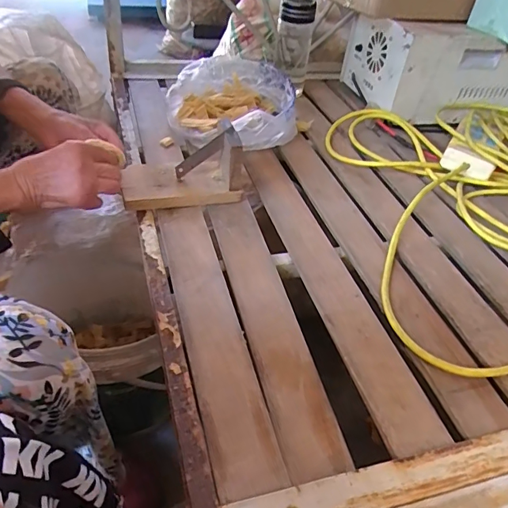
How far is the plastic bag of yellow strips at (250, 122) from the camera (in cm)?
84.0
